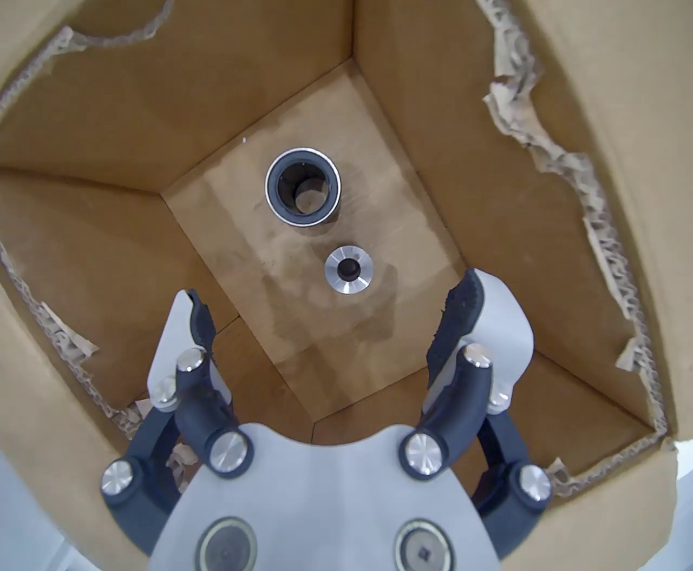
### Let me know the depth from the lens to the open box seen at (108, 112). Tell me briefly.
Depth: 131 mm.

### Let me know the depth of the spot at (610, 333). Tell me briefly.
Depth: 108 mm.

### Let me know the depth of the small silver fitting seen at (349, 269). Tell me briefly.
Depth: 201 mm.

